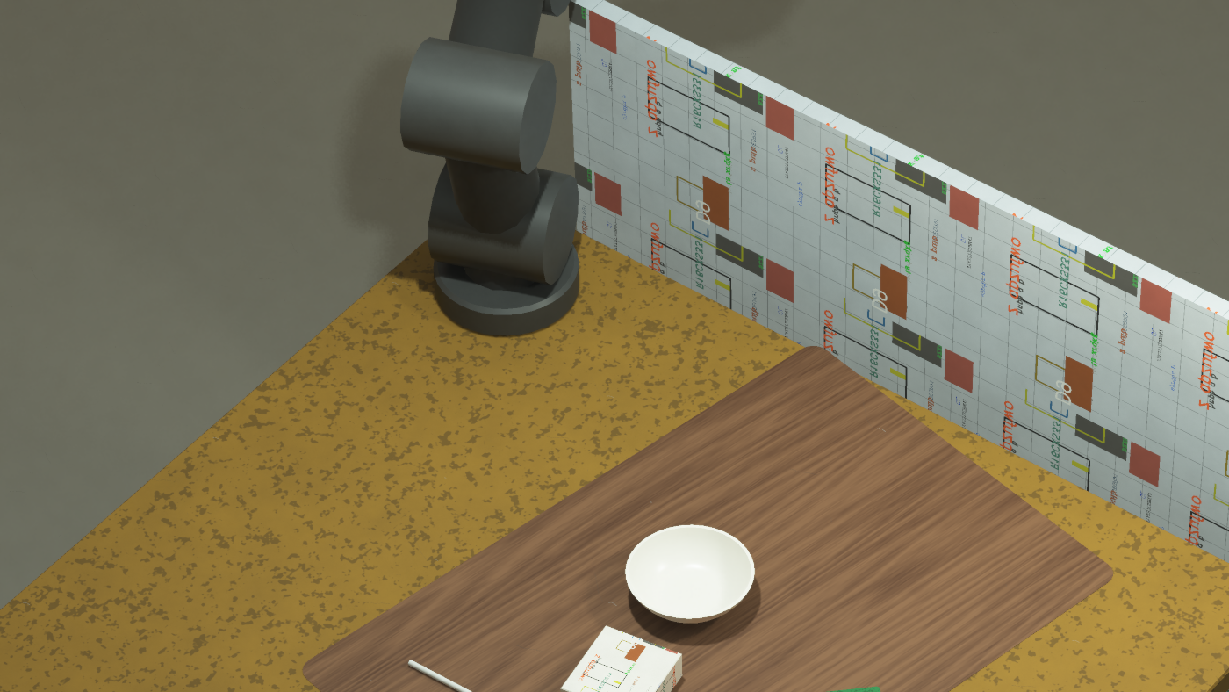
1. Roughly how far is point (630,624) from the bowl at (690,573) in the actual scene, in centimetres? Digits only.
8
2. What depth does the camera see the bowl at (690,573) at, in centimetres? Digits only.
469
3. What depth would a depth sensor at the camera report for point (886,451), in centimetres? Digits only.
480
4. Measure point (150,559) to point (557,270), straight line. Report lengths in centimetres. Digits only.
49
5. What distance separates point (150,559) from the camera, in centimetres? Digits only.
472
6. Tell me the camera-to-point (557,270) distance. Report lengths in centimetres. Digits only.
491
